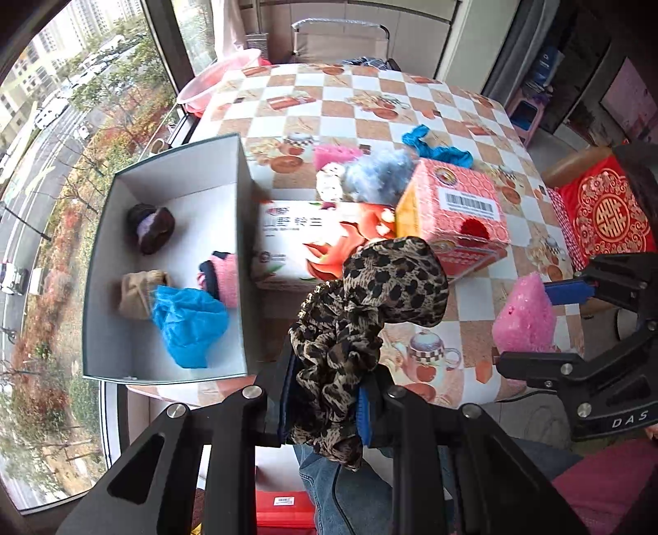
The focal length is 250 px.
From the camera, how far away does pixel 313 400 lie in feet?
0.280

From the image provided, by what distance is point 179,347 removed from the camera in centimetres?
22.6

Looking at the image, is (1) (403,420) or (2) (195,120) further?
(2) (195,120)

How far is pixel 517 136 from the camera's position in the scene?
0.438 metres

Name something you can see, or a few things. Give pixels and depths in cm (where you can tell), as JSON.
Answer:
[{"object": "open grey box", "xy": [99, 255]}, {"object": "leopard-print scrunchie", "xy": [366, 313], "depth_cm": 9.6}, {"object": "red carton", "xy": [457, 216], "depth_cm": 17.1}, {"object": "blue glove", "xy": [187, 323], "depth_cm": 22.5}, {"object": "dark scrunchie", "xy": [150, 229], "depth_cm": 28.1}, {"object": "red cushion", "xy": [605, 214]}]

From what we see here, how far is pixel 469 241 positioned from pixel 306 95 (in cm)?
47.2

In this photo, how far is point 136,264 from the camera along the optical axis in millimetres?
308

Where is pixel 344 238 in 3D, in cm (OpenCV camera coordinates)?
(2.2, -4.3, 25.5)

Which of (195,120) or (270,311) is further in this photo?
(195,120)

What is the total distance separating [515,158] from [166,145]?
116.9 centimetres

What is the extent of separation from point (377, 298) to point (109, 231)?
35.1 centimetres

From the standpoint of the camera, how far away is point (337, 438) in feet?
0.274

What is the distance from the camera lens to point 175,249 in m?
0.316

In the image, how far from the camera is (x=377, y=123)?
0.408 meters

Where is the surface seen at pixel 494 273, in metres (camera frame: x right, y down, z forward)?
(0.260, -0.012, 0.320)

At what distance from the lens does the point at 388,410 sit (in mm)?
73

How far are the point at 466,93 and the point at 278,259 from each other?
690 mm

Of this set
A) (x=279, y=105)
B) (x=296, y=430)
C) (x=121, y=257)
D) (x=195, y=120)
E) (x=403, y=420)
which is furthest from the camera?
(x=195, y=120)
